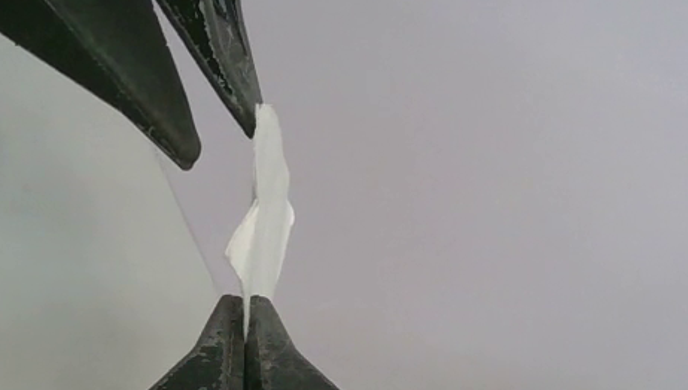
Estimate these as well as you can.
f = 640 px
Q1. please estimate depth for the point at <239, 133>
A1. 77.2cm

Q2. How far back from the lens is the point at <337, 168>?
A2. 72.1cm

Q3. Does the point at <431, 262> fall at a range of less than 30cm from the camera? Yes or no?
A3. No

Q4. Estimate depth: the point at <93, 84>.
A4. 19.0cm

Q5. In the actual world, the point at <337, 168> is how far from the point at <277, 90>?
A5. 12.3cm

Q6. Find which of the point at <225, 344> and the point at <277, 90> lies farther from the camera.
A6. The point at <277, 90>

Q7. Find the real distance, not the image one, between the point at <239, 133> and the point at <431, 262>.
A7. 27.6cm

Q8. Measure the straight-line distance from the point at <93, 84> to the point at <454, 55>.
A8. 54.5cm

